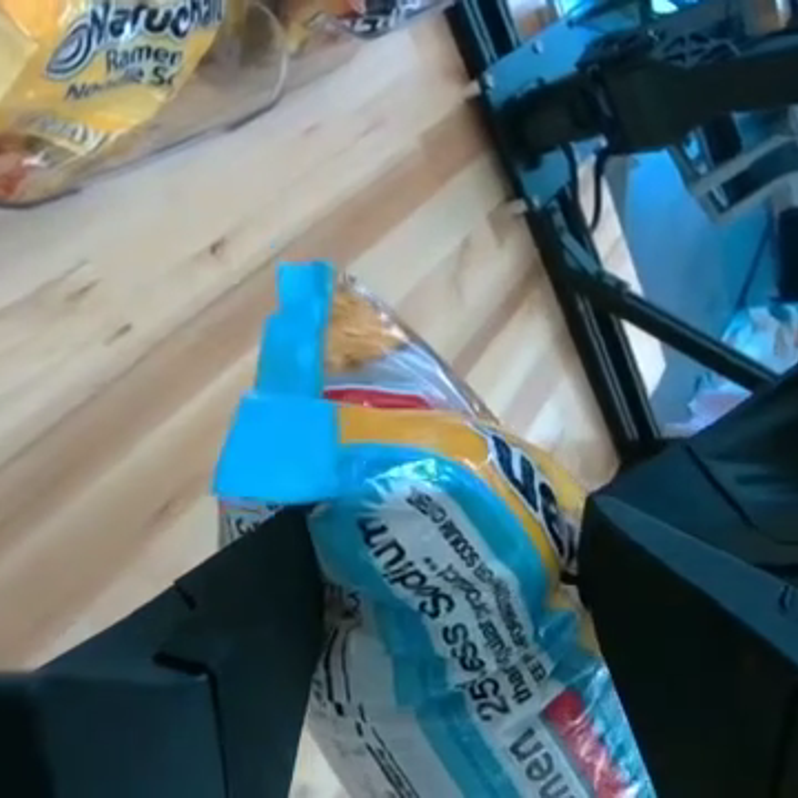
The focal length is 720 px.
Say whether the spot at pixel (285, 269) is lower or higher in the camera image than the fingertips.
higher
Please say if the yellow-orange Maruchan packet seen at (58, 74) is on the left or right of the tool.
left
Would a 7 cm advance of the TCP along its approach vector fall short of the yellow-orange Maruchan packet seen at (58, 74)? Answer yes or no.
yes
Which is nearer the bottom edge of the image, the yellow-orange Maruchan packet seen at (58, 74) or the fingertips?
the fingertips
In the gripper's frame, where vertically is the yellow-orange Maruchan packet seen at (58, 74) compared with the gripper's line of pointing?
up by 7.8 cm
